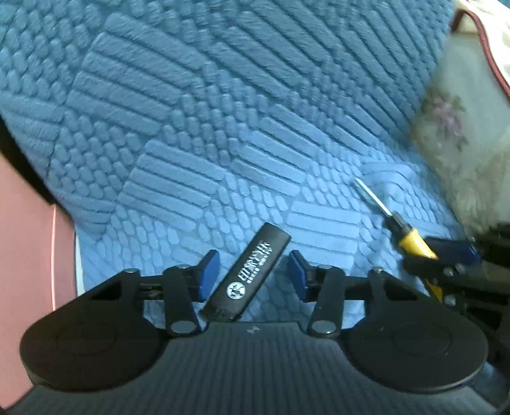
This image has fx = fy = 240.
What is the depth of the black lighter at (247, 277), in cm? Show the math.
Actual size ≈ 2.3 cm
Endpoints: (232, 266), (260, 286)
Apparent size = √((260 - 232)² + (286 - 266)²) = 34 px
Distance = focal length × actual size / apparent size = 240 × 2.3 / 34 = 16.2 cm
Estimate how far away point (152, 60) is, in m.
0.111
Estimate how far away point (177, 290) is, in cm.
8.2
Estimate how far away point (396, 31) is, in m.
0.129
